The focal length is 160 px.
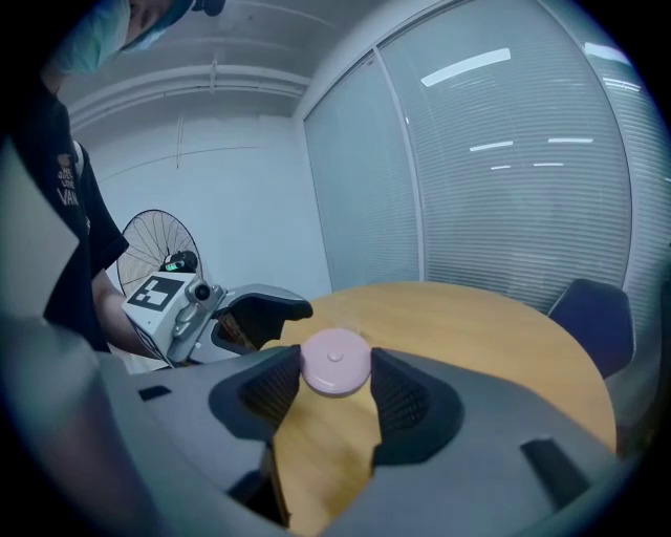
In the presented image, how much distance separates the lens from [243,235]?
4.357 ft

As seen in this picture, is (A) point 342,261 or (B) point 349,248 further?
(A) point 342,261

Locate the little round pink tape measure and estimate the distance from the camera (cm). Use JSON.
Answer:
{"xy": [336, 362], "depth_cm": 9.8}

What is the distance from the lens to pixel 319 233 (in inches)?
66.15

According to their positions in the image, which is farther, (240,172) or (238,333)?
(240,172)

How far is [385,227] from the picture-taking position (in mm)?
1040

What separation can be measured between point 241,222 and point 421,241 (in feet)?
4.891

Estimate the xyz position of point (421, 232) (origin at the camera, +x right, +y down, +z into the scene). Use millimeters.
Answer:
(485, -207, 830)

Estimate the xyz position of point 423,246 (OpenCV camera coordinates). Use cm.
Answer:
(50.1, -12.5, 85.3)

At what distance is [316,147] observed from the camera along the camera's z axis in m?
1.370

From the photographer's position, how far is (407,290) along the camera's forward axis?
66.8 centimetres

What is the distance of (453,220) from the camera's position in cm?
69.1

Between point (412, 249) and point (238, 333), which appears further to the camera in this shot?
point (412, 249)

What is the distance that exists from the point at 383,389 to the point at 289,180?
5.916ft

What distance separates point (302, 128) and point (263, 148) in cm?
50.8

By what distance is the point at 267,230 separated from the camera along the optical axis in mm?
1428

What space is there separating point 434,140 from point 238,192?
160.7 centimetres

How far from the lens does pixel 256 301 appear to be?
0.570 feet
